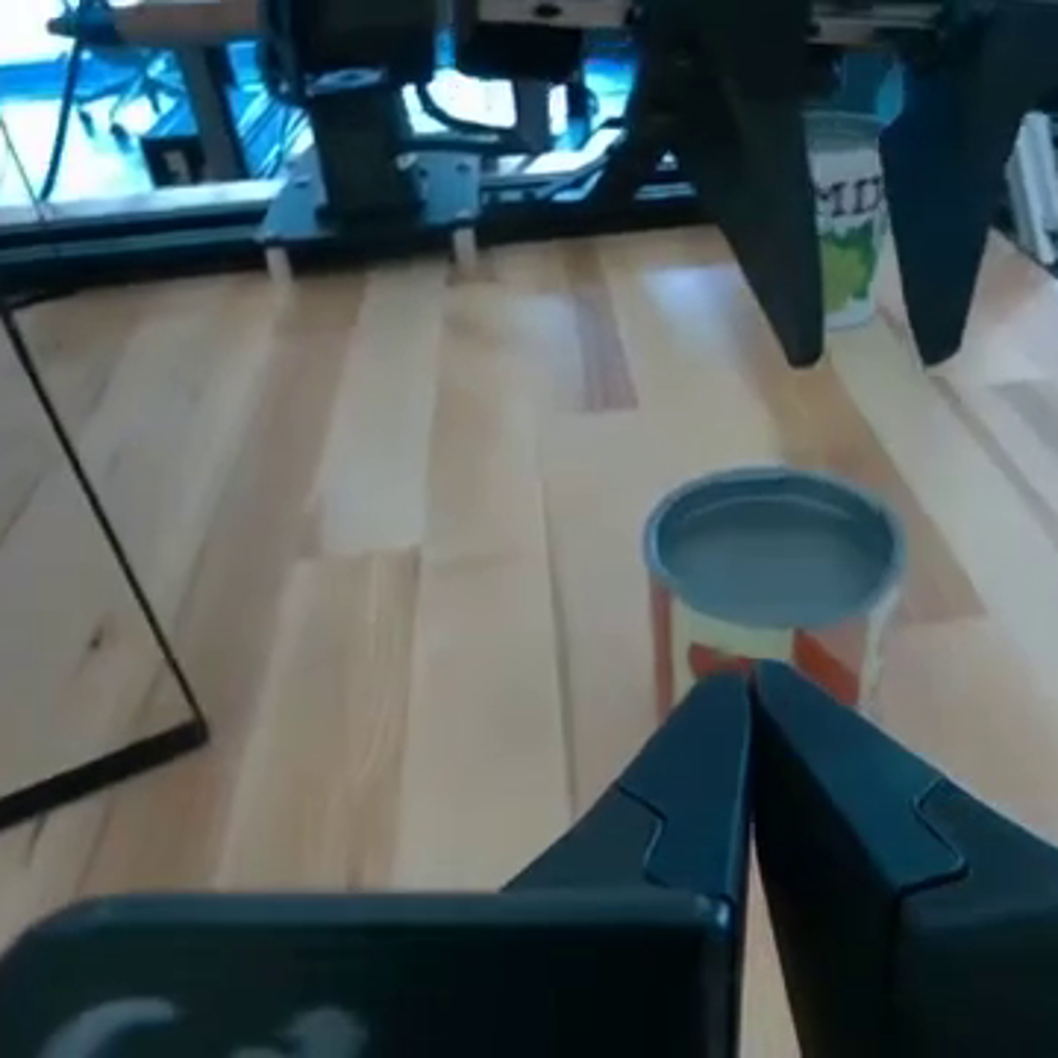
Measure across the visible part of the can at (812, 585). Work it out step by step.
Physical size ≈ 5.9 cm
Edge pixels: (653, 595), (899, 580)
Size in the image = √((899 - 653)² + (595 - 580)²) = 246 px
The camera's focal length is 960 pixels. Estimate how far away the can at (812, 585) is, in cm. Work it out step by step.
Distance = focal length × physical size / size in the image = 960 × 5.9 / 246 = 23.0 cm
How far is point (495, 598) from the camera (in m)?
0.31
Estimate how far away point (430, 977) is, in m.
0.04
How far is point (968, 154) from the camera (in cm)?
21.4
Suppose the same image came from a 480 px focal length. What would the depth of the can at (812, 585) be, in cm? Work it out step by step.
Distance = focal length × physical size / size in the image = 480 × 5.9 / 246 = 11.5 cm
